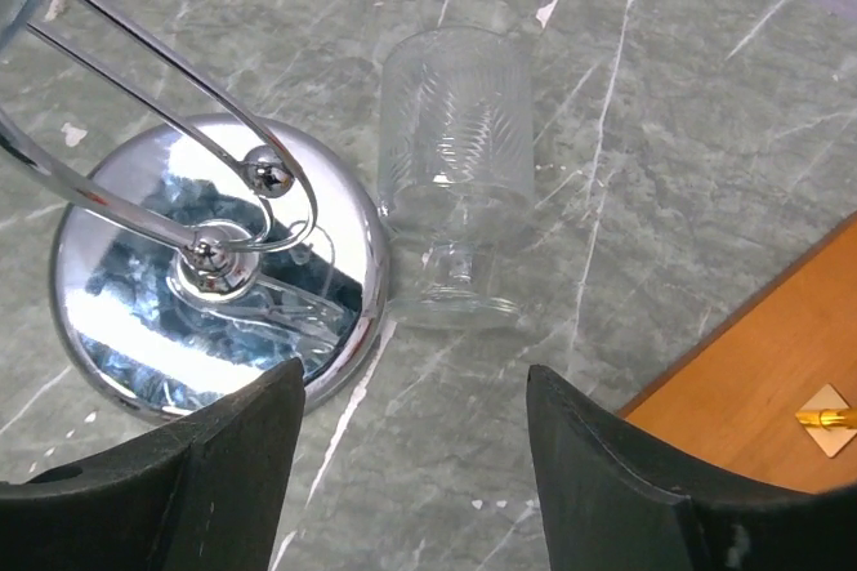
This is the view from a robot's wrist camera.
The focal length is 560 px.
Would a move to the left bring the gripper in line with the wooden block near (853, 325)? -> Nope
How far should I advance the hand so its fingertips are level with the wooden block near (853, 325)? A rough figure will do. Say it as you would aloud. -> Eight centimetres
